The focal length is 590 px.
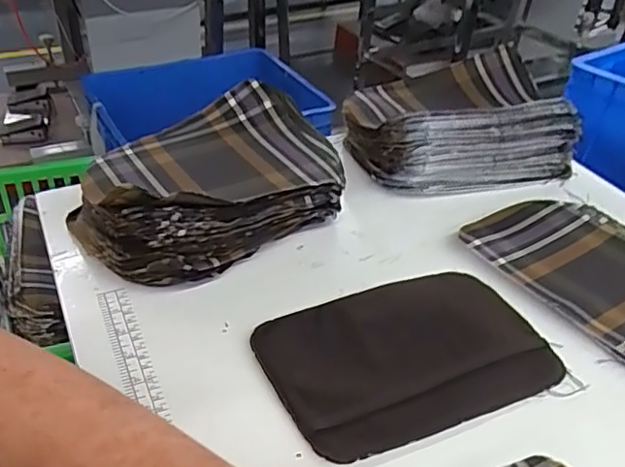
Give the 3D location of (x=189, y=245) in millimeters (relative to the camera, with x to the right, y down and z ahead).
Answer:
(-94, 11, 437)

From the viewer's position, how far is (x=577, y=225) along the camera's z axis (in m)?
0.561

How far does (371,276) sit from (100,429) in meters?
0.281

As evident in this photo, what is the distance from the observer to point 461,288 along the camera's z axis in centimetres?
48.0

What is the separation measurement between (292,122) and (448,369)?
277 millimetres

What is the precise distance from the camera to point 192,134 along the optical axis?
552 mm

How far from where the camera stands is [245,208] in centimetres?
45.2

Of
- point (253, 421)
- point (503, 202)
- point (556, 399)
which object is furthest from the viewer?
point (503, 202)

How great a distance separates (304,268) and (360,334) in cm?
8.6

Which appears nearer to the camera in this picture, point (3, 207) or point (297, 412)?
point (297, 412)

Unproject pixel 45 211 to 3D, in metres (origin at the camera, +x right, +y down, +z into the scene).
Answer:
(-0.249, -0.019, 0.530)

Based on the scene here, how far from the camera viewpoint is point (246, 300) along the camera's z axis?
0.453 m

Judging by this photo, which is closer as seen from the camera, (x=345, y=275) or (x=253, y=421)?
(x=253, y=421)

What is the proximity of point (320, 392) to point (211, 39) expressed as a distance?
2343 mm

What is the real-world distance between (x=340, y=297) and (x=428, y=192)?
0.593 feet

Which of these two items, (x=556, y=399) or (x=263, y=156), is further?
(x=263, y=156)

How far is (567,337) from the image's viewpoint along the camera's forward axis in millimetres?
440

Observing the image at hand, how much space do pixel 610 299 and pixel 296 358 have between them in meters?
0.260

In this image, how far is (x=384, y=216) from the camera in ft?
1.868

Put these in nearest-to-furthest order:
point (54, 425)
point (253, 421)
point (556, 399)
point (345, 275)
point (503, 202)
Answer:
1. point (54, 425)
2. point (253, 421)
3. point (556, 399)
4. point (345, 275)
5. point (503, 202)

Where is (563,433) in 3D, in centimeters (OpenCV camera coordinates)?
(16.0, 13.1, 38.0)

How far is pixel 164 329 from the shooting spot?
424mm

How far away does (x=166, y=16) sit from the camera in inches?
68.99
